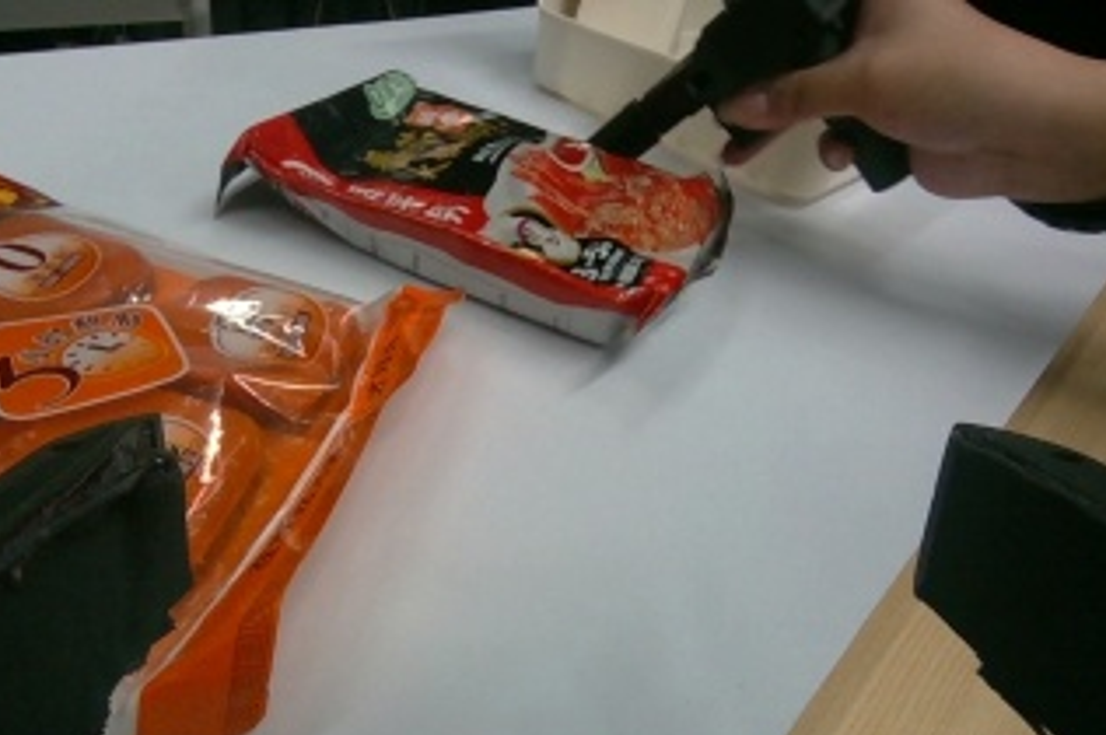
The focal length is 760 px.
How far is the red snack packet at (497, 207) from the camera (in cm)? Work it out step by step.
Real size ≈ 19.3 cm
Endpoints: (259, 126), (696, 275)
Apparent size = sqrt((696 - 259)^2 + (275 - 126)^2) = 462 px
Depth = focal length * real size / apparent size = 760 * 19.3 / 462 = 31.7 cm
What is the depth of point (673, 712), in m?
0.184
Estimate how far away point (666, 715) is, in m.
0.182
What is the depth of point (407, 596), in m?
0.196
